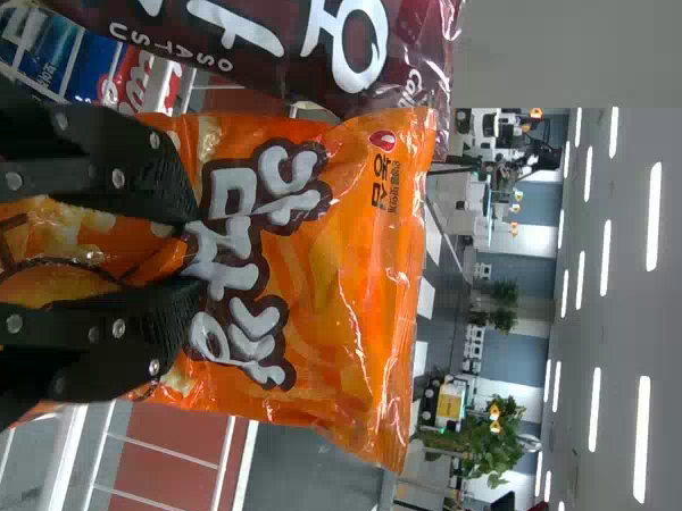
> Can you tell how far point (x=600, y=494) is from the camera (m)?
~5.0 meters
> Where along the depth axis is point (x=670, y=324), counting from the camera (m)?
~3.9 meters
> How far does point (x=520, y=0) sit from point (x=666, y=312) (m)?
~3.6 meters
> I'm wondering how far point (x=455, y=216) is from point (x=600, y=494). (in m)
~3.7 meters
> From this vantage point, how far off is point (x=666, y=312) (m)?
~4.0 meters
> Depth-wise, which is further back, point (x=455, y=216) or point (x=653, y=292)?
Point (x=455, y=216)
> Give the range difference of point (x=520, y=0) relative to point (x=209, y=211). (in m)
~1.4 meters
